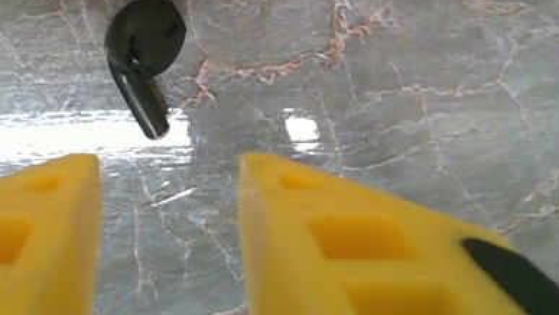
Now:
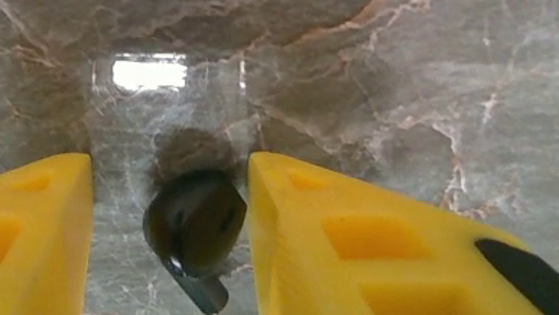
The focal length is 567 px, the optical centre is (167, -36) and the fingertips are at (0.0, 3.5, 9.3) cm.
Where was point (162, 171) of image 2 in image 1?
[110, 6]
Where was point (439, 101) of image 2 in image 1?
out of view
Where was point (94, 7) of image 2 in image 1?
out of view
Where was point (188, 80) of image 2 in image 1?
out of view
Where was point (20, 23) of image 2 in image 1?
out of view
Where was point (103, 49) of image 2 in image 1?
out of view
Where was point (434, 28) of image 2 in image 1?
out of view
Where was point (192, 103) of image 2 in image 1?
out of view
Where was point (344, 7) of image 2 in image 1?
out of view
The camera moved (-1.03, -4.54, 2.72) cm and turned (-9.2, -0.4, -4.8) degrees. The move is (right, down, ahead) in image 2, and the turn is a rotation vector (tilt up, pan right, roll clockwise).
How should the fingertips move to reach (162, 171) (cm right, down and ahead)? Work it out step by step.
In image 1: (110, 6)
Lens distortion: small
With the camera's turn undone = (110, 6) rotated by (9.2, 0.4, 4.8) degrees = (114, -90)
Parallax in y = -90 − 171 = -261 px
Pixels from centre = -90 − (-36) = -54 px
Depth = (focal length × move down − pixels from centre × move ahead) / parallax = (567 × (-4.54) − (-54) × 2.72) / (-261) = (-2574.18 − (-146.88)) / (-261) = -2427.3 / (-261) = 9.3 cm
Right of the camera = (x − centre x) × depth / focal length = (162 − 167) × 9.3 / 567 = -0.1 cm
Down from the camera = (y − centre y) × depth / focal length = (171 − (-36)) × 9.3 / 567 = 3.4 cm
From the fingertips = (right, down, depth) − fingertips = (-0.1, 3.4, 9.3) − (0.0, 3.5, 9.3) = (-0.1, -0.1, 0.0) cm
Between the fingers? yes
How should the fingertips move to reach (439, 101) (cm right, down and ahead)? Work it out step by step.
In image 1: out of view, so can't triangulate
Depth by eye ≈ 8.7 cm
Right of the camera = (x − centre x) × depth / focal length = (439 − 167) × 8.7 / 567 = 4.2 cm
Down from the camera = (y − centre y) × depth / focal length = (101 − (-36)) × 8.7 / 567 = 2.1 cm
From the fingertips = (right, down, depth) − fingertips = (4.2, 2.1, 8.7) − (0.0, 3.5, 9.3) = (4.2, -1.4, -0.6) cm
Between the fingers? maybe
